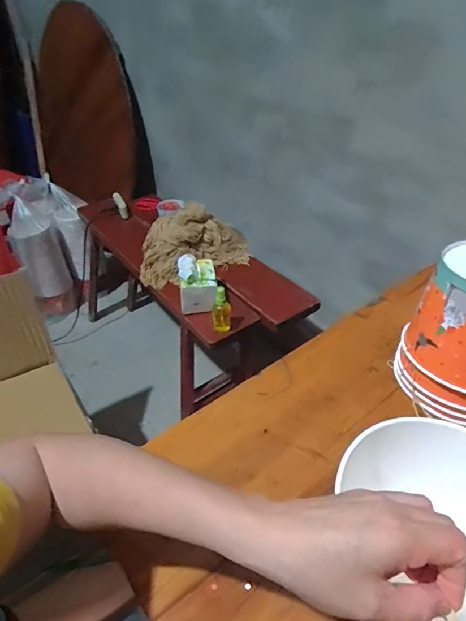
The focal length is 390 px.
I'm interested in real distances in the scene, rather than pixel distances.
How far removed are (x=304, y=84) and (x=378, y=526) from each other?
1264 millimetres

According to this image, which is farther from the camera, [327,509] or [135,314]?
[135,314]

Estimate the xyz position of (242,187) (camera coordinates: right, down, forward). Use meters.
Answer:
(0.039, -0.483, 1.540)

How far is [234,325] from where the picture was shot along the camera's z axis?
0.99m

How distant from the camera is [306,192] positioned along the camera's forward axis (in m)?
1.13

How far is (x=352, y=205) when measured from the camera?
105.3 centimetres

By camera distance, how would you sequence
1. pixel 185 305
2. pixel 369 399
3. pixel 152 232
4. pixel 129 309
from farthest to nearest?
1. pixel 129 309
2. pixel 152 232
3. pixel 185 305
4. pixel 369 399

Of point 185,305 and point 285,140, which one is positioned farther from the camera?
point 285,140

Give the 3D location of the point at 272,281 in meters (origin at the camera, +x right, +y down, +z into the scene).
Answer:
(0.112, -0.082, 1.098)

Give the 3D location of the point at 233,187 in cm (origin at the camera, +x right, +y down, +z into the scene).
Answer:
(0.1, -49.5, 157.7)

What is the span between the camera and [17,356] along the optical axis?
932 millimetres

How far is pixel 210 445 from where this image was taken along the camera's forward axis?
511mm

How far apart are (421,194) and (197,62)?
0.87m

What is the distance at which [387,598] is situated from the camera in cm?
22.6

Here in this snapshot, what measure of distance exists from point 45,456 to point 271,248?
3.558ft

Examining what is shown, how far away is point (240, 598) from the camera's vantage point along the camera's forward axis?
1.218ft

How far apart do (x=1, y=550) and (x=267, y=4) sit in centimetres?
137.4

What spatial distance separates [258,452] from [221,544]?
0.24 metres

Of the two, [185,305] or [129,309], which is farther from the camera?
[129,309]

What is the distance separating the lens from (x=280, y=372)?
1.924ft

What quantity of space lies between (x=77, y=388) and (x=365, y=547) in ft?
5.46

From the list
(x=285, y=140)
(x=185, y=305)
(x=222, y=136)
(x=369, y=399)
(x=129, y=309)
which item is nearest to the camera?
(x=369, y=399)

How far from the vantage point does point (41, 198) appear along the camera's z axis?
1.68 meters
